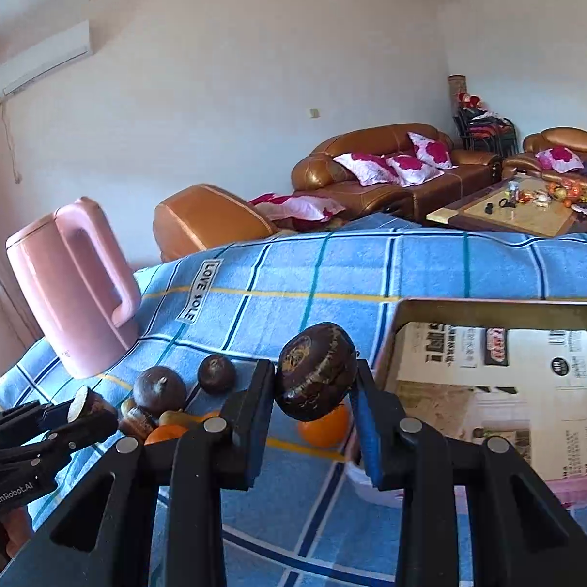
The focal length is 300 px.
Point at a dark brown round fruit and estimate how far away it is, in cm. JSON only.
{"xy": [316, 372], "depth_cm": 9.8}
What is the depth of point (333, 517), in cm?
14.0
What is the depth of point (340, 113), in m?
2.494
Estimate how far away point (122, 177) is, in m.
1.747
